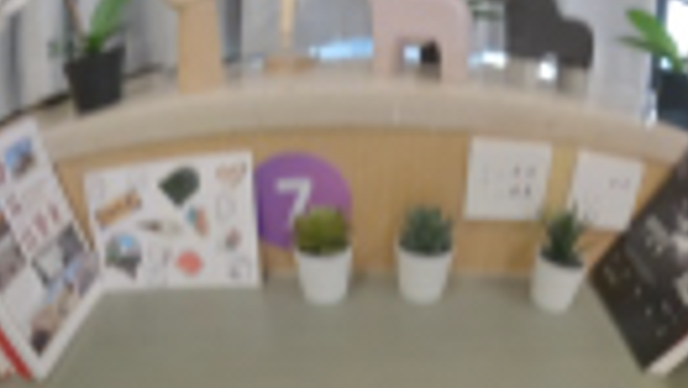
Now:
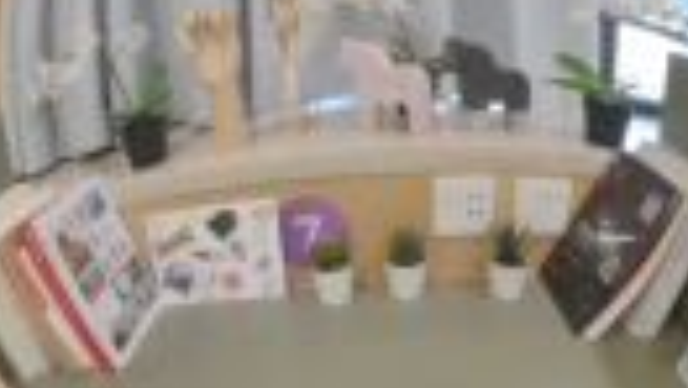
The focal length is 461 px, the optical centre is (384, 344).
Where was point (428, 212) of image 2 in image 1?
[459, 185]
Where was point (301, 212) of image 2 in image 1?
[286, 173]
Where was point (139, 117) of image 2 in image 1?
[91, 51]
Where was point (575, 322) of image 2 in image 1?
[642, 350]
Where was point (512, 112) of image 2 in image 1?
[570, 72]
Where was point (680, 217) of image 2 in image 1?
out of view
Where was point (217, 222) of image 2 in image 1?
[174, 183]
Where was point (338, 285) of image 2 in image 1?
[331, 275]
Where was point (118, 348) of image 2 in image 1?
[37, 351]
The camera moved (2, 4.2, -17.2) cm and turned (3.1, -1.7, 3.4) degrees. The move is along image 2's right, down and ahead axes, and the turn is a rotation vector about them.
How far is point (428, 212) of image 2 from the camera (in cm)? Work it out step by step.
Match in image 1: (459, 185)
Lens distortion: too large to triangulate
Depth ≈ 63.4 cm
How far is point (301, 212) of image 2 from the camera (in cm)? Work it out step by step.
Match in image 1: (286, 173)
Lens distortion: too large to triangulate
Depth ≈ 62.6 cm
